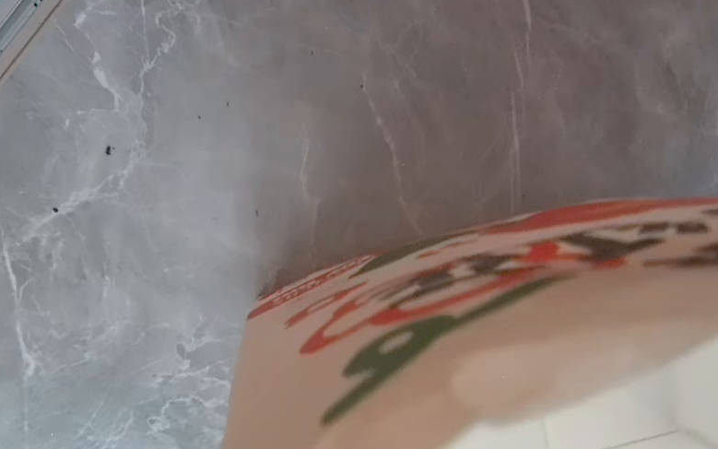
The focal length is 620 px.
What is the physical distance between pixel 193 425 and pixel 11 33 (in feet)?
0.67

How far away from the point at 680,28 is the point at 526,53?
0.09 meters

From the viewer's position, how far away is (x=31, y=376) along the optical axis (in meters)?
0.28

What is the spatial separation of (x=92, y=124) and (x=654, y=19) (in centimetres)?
29.9

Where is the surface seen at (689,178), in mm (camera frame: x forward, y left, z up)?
(361, -175, 21)

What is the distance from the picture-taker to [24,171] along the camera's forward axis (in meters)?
0.29

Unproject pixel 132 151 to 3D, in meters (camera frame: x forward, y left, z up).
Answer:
(0.301, 0.115, 0.033)

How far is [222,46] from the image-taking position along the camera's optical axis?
1.031 ft

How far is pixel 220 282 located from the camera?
12.04 inches

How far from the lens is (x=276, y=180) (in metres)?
0.32

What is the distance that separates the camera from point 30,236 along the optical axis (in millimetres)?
289

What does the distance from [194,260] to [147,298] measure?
0.03m

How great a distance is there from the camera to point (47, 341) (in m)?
0.29

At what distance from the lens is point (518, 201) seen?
340 millimetres

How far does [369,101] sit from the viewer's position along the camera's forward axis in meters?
0.33

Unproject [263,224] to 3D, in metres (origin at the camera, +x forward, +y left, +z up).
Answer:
(0.312, 0.051, -0.001)
